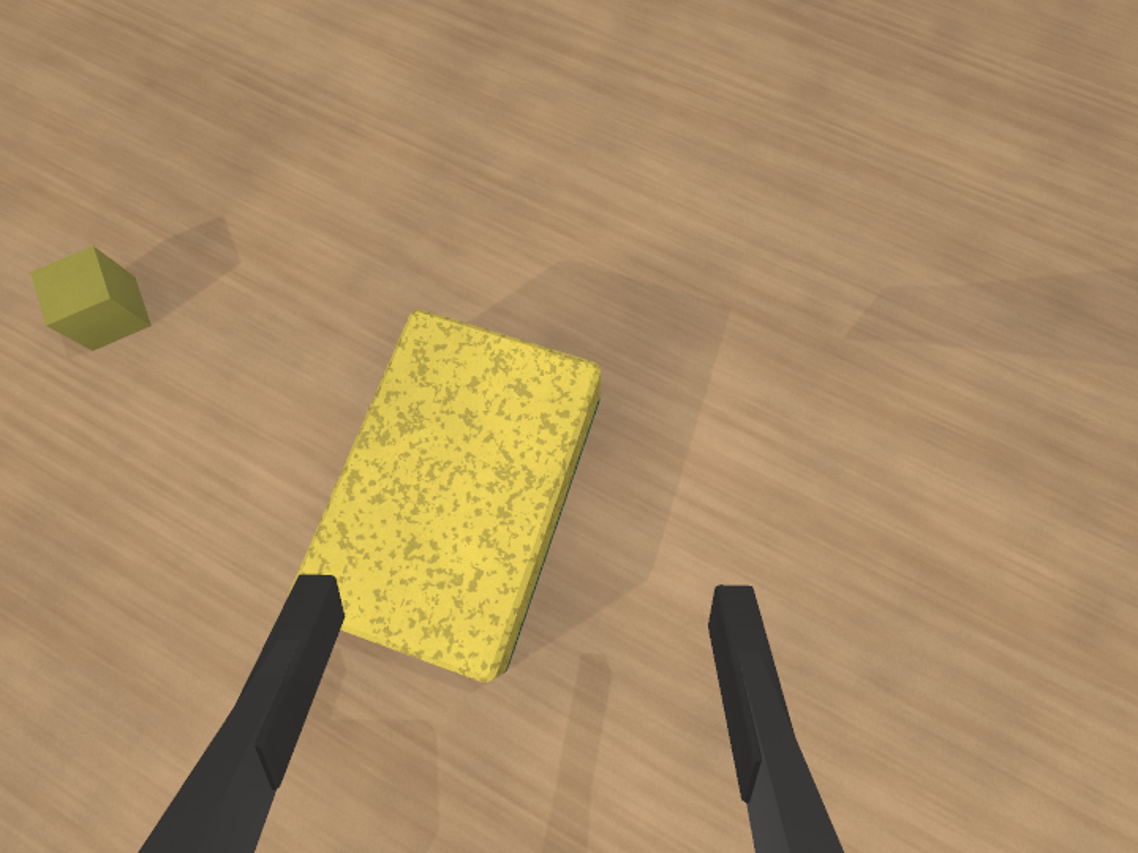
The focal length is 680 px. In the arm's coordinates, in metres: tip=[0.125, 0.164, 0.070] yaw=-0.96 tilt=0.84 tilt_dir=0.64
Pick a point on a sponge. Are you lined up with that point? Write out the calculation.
Sponge: at (455, 493)
Where the gripper would land if lowered vertically: (552, 608)
Gap right in the picture ≈ -0.032 m
Gap up in the picture ≈ 0.036 m
Picture right, in the arm's axes = (cos(yaw), sin(yaw)) = (cos(-0.96), sin(-0.96)) = (0.574, -0.819)
Picture up, in the arm's axes = (-sin(yaw), cos(yaw)) = (0.819, 0.574)
Move = gap right × picture right + gap up × picture up = -0.032 × (0.574, -0.819) + 0.036 × (0.819, 0.574) = (0.011, 0.047) m
Target = tip + move = (0.125, 0.164) + (0.011, 0.047) = (0.136, 0.211) m
Length of the move = √(0.011² + 0.047²) = 0.048 m
Lined up (within 0.02 m)? 0.048 ≥ 0.02, so no
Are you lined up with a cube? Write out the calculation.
Cube: at (90, 299)
Where the gripper would land if lowered vertically: (552, 608)
Gap right in the picture ≈ -0.181 m
Gap up in the picture ≈ 0.111 m
Picture right, in the arm's axes = (cos(yaw), sin(yaw)) = (cos(-0.96), sin(-0.96)) = (0.574, -0.819)
Picture up, in the arm's axes = (-sin(yaw), cos(yaw)) = (0.819, 0.574)
Move = gap right × picture right + gap up × picture up = -0.181 × (0.574, -0.819) + 0.111 × (0.819, 0.574) = (-0.013, 0.212) m
Target = tip + move = (0.125, 0.164) + (-0.013, 0.212) = (0.112, 0.376) m
Length of the move = √((-0.013)² + 0.212²) = 0.212 m
Lined up (within 0.02 m)? 0.212 ≥ 0.02, so no
